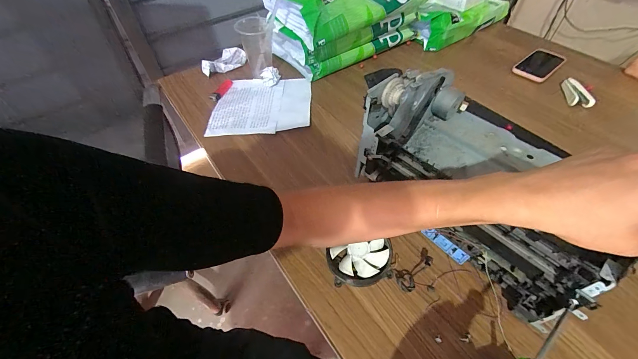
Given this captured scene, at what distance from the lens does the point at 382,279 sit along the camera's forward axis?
0.401 meters

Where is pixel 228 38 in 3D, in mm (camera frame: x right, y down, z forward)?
(-381, -594, 1200)

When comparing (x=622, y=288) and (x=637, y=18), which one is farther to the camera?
(x=637, y=18)

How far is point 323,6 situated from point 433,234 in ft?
1.537

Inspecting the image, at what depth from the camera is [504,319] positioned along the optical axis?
0.367 m

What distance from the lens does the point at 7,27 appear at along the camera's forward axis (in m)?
0.780

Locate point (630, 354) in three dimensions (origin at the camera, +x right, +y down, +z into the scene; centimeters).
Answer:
(37.7, 21.1, 34.4)

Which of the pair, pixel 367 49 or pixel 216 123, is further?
pixel 367 49

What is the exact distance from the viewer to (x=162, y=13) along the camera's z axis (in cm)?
107.0

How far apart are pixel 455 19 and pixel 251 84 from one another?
0.562 metres

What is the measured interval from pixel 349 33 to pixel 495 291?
1.875 ft

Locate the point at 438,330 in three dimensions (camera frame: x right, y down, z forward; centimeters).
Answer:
(15.2, 19.2, 36.1)

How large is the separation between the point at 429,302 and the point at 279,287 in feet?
2.625

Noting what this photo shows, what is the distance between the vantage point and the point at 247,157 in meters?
0.560

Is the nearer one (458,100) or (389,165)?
(389,165)

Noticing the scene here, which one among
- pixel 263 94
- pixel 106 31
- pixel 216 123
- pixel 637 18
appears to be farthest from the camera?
pixel 637 18

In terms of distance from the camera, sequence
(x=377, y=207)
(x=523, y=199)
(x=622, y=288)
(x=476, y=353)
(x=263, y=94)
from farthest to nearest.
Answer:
(x=263, y=94), (x=622, y=288), (x=476, y=353), (x=377, y=207), (x=523, y=199)

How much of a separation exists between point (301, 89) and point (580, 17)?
1541 mm

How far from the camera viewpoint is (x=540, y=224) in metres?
0.226

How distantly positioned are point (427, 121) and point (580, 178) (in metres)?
0.275

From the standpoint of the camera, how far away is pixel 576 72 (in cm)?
70.6

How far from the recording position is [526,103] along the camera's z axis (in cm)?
66.0

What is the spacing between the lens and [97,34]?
29.75 inches
